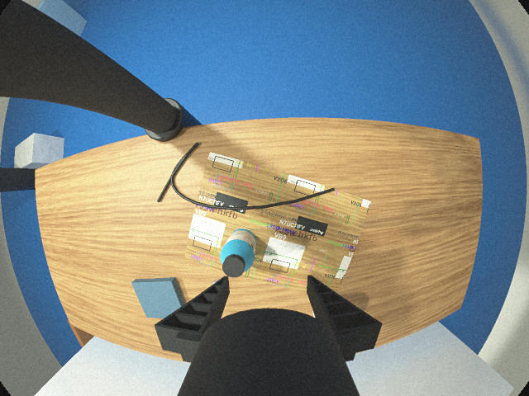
> Depth reading at the bottle at (238, 252) (centimetres)? Leave out the unit.
27.0
> Depth reading at the box at (158, 296) (centimetres)? Leave out the unit.
36.4
> Depth reading at point (373, 241) (centimetres)? Leave out the unit.
37.7
> Depth reading at point (384, 304) (centimetres)? Leave out the unit.
39.1
> Depth reading at point (230, 278) (centimetres)? Leave out the unit.
38.2
> What's the horizontal offset of the box at (158, 296) from the tool tip in this view (centimetres)?
24.2 left
> The bottle at (238, 252) sideways from the fingers: how far (centimetres)?
4.1 left
> Give the two-axis move, ignoring depth, that centers the gripper on point (384, 304). Use centimetres.
29.6 right, then 20.7 down
